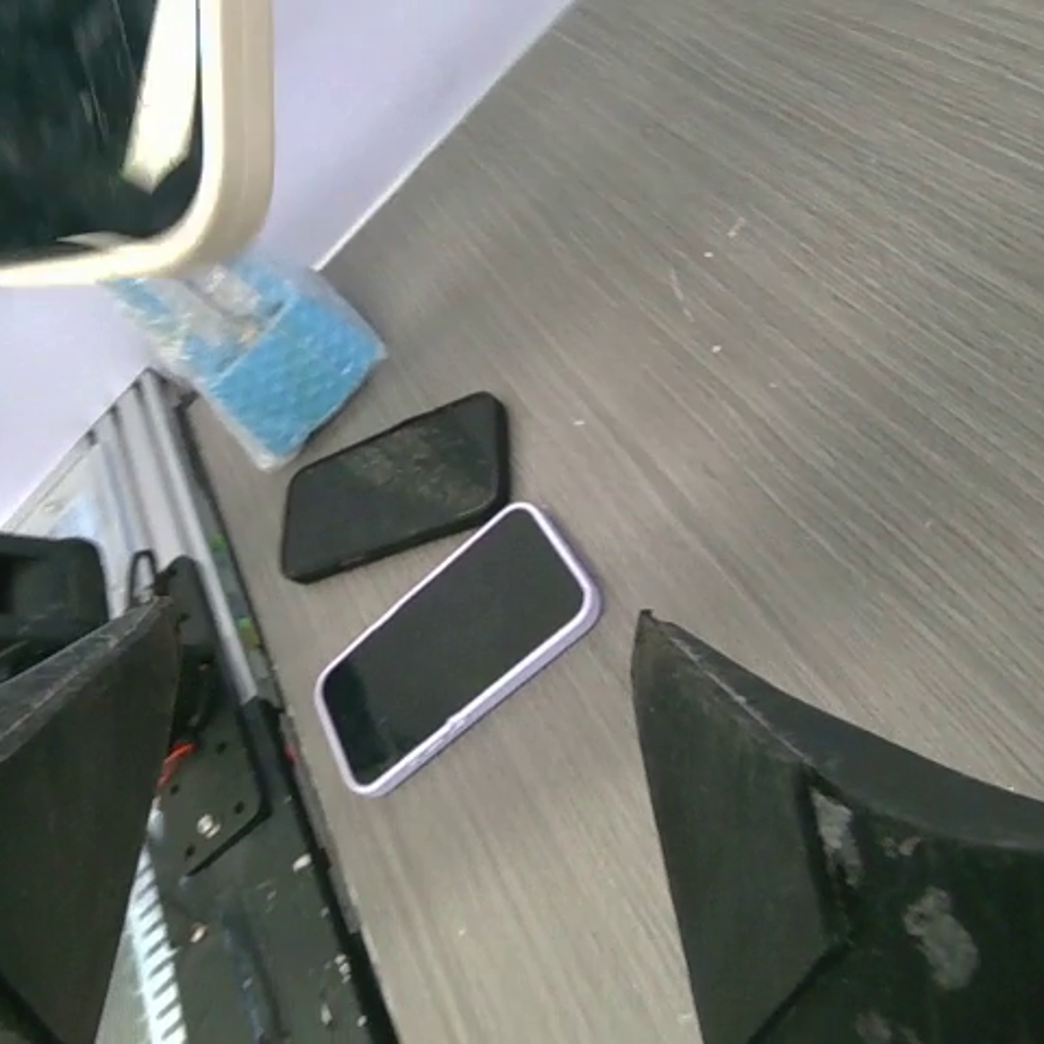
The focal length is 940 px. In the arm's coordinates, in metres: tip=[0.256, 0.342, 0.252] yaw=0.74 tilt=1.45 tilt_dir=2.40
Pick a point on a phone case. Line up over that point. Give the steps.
Phone case: at (583, 620)
Where the gripper would land: (828, 873)
Error right in the picture ≈ -0.078 m
Error up in the picture ≈ 0.112 m
Picture right, in the arm's axes = (cos(yaw), sin(yaw)) = (cos(0.74), sin(0.74)) = (0.738, 0.674)
Picture up, in the arm's axes = (-sin(yaw), cos(yaw)) = (-0.674, 0.738)
Move = error right * picture right + error up * picture up = -0.078 * (0.738, 0.674) + 0.112 * (-0.674, 0.738) = (-0.133, 0.030) m
Target = tip + move = (0.256, 0.342) + (-0.133, 0.030) = (0.123, 0.372) m
Length of the move = sqrt((-0.133)^2 + 0.030^2) = 0.136 m
Already lined up (within 0.02 m)? 0.136 >= 0.02, so no
